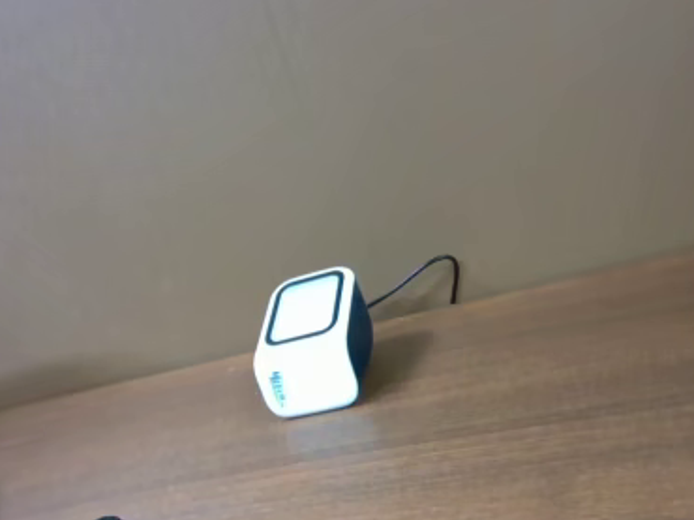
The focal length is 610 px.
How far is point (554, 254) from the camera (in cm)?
61.4
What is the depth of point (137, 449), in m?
0.585
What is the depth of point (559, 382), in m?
0.458
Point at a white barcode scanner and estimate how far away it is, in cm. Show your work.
Location: (317, 335)
Edges: (256, 354), (372, 330)
Apparent span = sqrt((372 - 256)^2 + (354 - 330)^2) = 118 px
True span ≈ 10.6 cm
Distance = focal length * true span / apparent span = 610 * 10.6 / 118 = 54.8 cm
